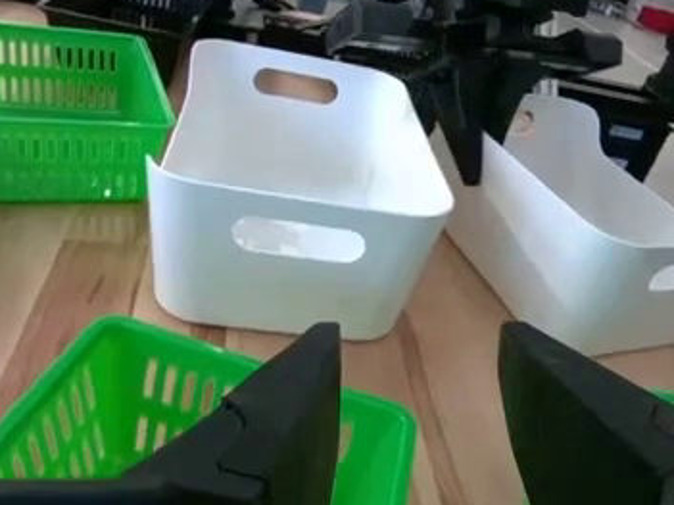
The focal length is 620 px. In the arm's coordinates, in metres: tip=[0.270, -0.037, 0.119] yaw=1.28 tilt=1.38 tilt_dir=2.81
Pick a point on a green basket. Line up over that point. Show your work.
Green basket: at (48, 154)
Where the gripper would land: below the image
Offset right in the image ≈ -0.164 m
Offset up in the image ≈ 0.220 m
Image right, in the arm's axes = (cos(yaw), sin(yaw)) = (cos(1.28), sin(1.28)) = (0.287, 0.958)
Image up, in the arm's axes = (-sin(yaw), cos(yaw)) = (-0.958, 0.287)
Move = offset right × image right + offset up × image up = -0.164 × (0.287, 0.958) + 0.220 × (-0.958, 0.287) = (-0.258, -0.094) m
New position = tip + move = (0.270, -0.037) + (-0.258, -0.094) = (0.012, -0.131) m
Length of the move = √((-0.258)² + (-0.094)²) = 0.275 m
Lined up before the move (within 0.02 m)? 0.275 ≥ 0.02, so no
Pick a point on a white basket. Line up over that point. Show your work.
White basket: at (279, 204)
Where the gripper would land: below the image
Offset right in the image ≈ -0.037 m
Offset up in the image ≈ 0.147 m
Image right, in the arm's axes = (cos(yaw), sin(yaw)) = (cos(1.28), sin(1.28)) = (0.287, 0.958)
Image up, in the arm's axes = (-sin(yaw), cos(yaw)) = (-0.958, 0.287)
Move = offset right × image right + offset up × image up = -0.037 × (0.287, 0.958) + 0.147 × (-0.958, 0.287) = (-0.151, 0.007) m
New position = tip + move = (0.270, -0.037) + (-0.151, 0.007) = (0.119, -0.030) m
Length of the move = √((-0.151)² + 0.007²) = 0.151 m
Lined up before the move (within 0.02 m)? 0.151 ≥ 0.02, so no
